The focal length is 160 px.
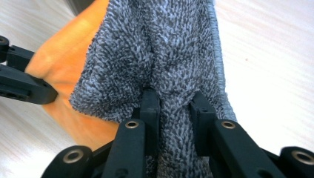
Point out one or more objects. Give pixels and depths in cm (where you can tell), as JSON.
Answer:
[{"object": "grey cloth", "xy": [166, 47], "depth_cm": 8.5}, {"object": "orange cloth", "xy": [62, 47]}]

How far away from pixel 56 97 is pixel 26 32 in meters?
0.189

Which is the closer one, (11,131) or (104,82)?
(104,82)

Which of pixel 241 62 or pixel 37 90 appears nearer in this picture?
pixel 37 90

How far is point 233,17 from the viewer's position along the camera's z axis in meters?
0.290

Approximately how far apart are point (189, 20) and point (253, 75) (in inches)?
7.56

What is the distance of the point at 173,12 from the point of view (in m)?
0.085

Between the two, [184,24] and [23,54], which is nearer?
[184,24]

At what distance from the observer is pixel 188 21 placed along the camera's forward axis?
87 millimetres

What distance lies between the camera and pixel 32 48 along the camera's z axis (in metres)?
0.224

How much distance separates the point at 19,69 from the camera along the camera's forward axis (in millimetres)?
135

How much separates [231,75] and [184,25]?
0.172 meters

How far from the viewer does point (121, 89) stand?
3.66 inches

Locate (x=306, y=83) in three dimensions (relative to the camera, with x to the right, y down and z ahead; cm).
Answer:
(21.9, -0.8, 23.4)

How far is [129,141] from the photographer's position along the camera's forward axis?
0.059 m

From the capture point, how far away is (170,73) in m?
0.088

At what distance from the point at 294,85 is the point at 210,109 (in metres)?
0.233

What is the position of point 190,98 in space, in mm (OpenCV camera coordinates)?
(19, 6, 88)
